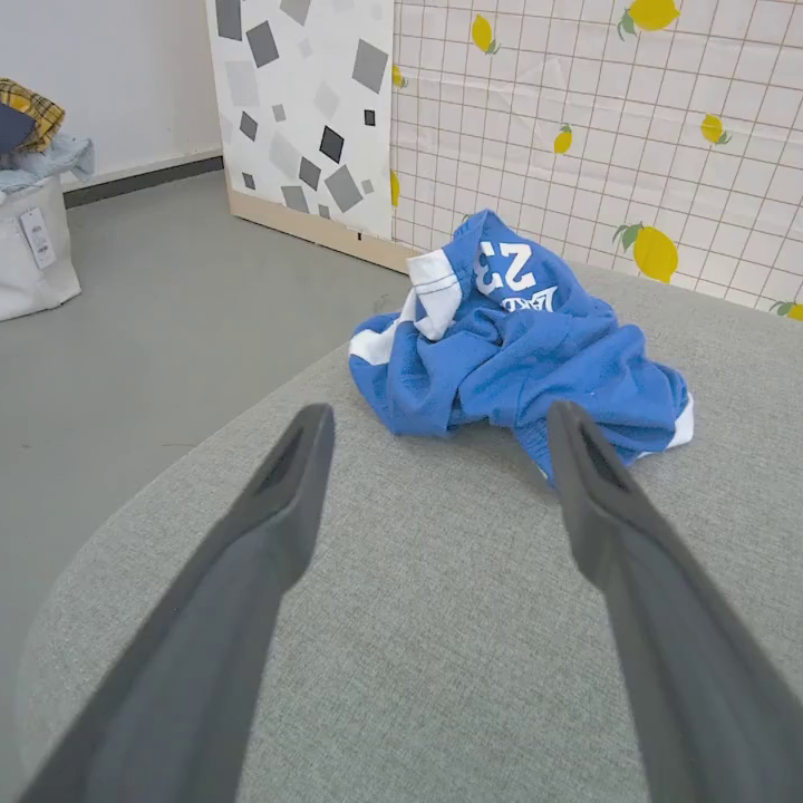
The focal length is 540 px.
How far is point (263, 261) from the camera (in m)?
1.35
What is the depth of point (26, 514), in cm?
71.7
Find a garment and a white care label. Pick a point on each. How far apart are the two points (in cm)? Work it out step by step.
Garment: at (502, 341), depth ~ 29.6 cm
White care label: at (36, 232), depth ~ 104.0 cm
Gap in the image plane ~ 83.1 cm
Depth gap = 104.0 - 29.6 = 74.4 cm
Total distance = sqrt(gap in the image plane**2 + depth gap**2) = sqrt(83.1**2 + 74.4**2) = 111.5 cm
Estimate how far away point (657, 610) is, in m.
0.07
